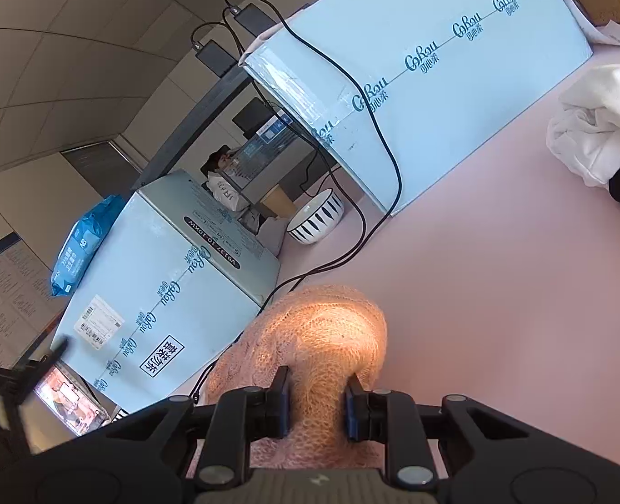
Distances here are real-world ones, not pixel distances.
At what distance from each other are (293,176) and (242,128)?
1.597 meters

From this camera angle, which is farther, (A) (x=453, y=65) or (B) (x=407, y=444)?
(A) (x=453, y=65)

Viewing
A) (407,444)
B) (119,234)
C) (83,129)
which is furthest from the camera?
(83,129)

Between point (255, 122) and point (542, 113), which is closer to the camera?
point (542, 113)

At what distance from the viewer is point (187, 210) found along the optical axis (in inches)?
20.23

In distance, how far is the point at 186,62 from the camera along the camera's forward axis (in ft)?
11.181

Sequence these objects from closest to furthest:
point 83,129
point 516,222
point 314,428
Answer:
point 314,428 < point 516,222 < point 83,129

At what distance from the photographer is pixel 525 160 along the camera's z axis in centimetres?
29.5

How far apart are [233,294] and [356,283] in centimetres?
21.2

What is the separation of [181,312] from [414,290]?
39.0 centimetres

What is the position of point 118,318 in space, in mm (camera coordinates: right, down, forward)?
(-345, 109, 534)

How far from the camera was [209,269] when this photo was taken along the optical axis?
19.25 inches

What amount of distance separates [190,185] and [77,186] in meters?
2.880

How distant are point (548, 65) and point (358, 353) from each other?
0.500 meters

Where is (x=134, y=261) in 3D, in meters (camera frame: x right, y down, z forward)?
(-0.276, 0.008, 0.486)

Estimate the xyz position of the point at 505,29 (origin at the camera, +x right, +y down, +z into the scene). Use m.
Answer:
(0.256, -0.311, 0.330)

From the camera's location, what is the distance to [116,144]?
362.9 centimetres

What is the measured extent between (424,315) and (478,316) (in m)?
0.052

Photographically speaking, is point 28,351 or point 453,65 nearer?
point 453,65

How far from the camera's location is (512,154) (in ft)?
1.060

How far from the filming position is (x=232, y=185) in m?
2.394

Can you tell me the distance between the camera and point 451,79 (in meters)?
0.364

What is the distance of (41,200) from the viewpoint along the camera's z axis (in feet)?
6.985
